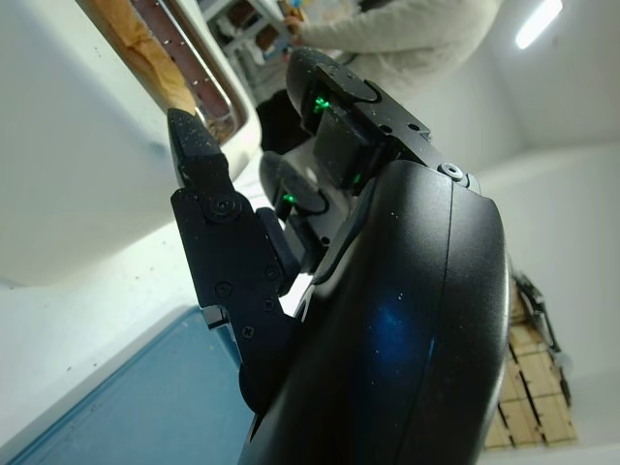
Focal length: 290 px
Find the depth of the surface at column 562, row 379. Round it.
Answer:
That's 2.42m.
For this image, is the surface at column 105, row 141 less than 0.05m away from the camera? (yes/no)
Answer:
No
